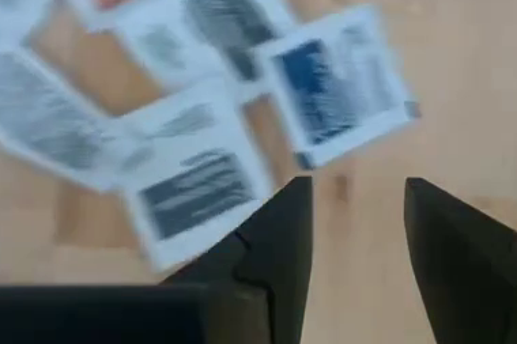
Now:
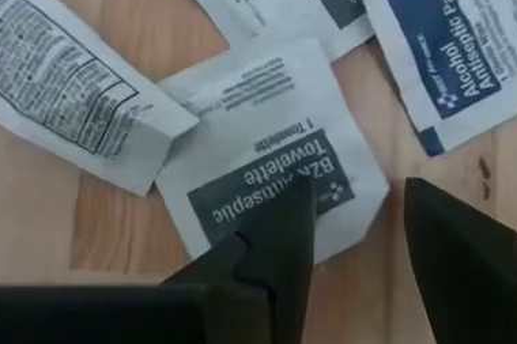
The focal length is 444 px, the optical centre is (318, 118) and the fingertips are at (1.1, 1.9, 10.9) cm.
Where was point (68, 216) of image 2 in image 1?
[54, 209]
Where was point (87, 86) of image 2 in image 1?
[66, 122]
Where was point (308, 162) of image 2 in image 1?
[221, 174]
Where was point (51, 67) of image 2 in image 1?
[40, 108]
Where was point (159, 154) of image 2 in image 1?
[117, 168]
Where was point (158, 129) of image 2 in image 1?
[117, 152]
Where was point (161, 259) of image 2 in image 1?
[120, 237]
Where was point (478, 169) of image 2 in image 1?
[338, 179]
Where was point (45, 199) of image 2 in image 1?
[37, 197]
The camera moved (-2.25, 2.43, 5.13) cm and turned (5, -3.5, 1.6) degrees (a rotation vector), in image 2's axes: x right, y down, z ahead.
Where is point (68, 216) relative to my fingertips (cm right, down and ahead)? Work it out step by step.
Same point in image 1: (54, 209)
Lens distortion: small
With the camera's turn undone = (54, 209) rotated by (-5, 3.5, -1.6) degrees = (87, 253)
Disparity in y = 253 - 216 = 37 px
Pixels from centre = 253 - 118 = 135 px
Depth = (focal length * move down - pixels from centre * move ahead) / disparity = (444 * 2.43 - 135 * 5.13) / 37 = (1078.92 - 692.55) / 37 = 386.37 / 37 = 10.4 cm
Right of the camera = (x - centre x) * depth / focal length = (68 - 318) * 10.4 / 444 = -5.9 cm
Down from the camera = (y - centre y) * depth / focal length = (216 - 118) * 10.4 / 444 = 2.3 cm
From the fingertips = (right, down, depth) - fingertips = (-5.9, 2.3, 10.4) - (1.1, 1.9, 10.9) = (-7.0, 0.4, -0.5) cm
Between the fingers? no
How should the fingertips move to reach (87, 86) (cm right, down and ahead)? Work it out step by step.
Same point in image 1: (66, 122)
Lens distortion: small
With the camera's turn undone = (66, 122) rotated by (-5, 3.5, -1.6) degrees = (100, 167)
Disparity in y = 167 - 86 = 81 px
Pixels from centre = 167 - 118 = 49 px
Depth = (focal length * move down - pixels from centre * move ahead) / disparity = (444 * 2.43 - 49 * 5.13) / 81 = (1078.92 - 251.37) / 81 = 827.55 / 81 = 10.2 cm
Right of the camera = (x - centre x) * depth / focal length = (87 - 318) * 10.2 / 444 = -5.3 cm
Down from the camera = (y - centre y) * depth / focal length = (86 - 118) * 10.2 / 444 = -0.7 cm
From the fingertips = (right, down, depth) - fingertips = (-5.3, -0.7, 10.2) - (1.1, 1.9, 10.9) = (-6.4, -2.6, -0.7) cm
Between the fingers? no
